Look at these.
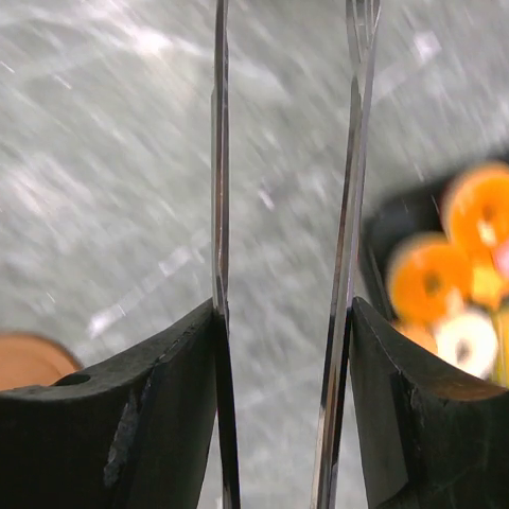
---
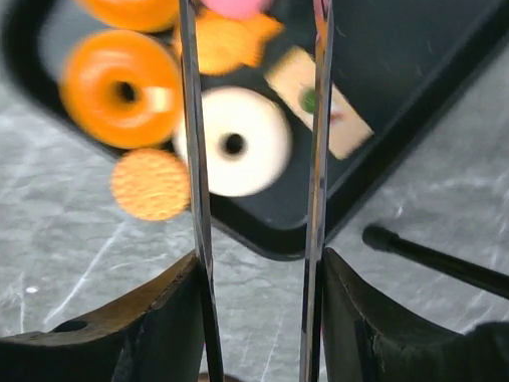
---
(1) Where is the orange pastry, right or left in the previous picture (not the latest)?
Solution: Right.
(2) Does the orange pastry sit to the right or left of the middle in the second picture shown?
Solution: Left.
